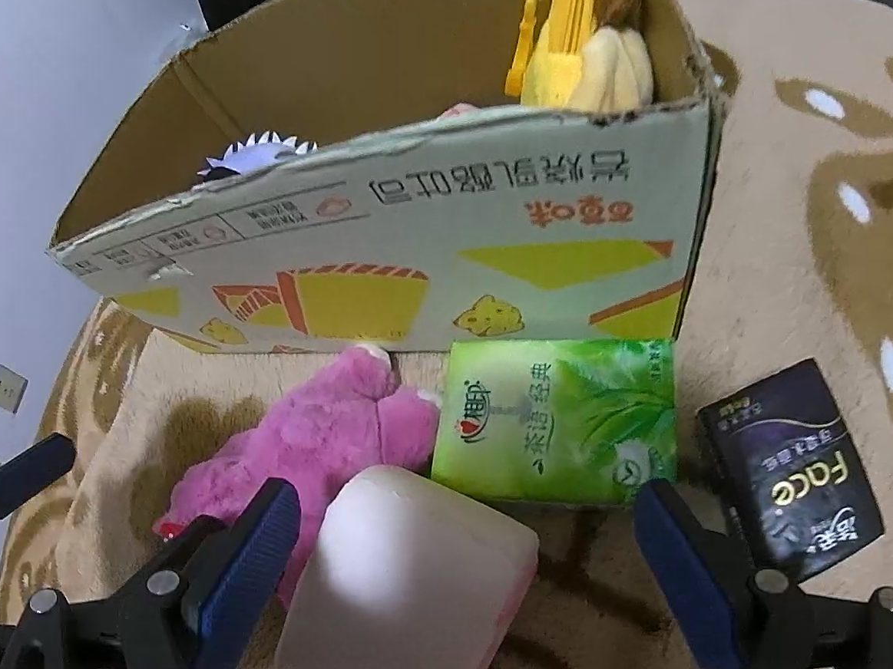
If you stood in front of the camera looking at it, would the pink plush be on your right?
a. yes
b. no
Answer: a. yes
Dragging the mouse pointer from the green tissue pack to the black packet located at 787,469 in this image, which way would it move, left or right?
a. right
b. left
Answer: a. right
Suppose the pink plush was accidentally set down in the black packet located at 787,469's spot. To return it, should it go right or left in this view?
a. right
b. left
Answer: b. left
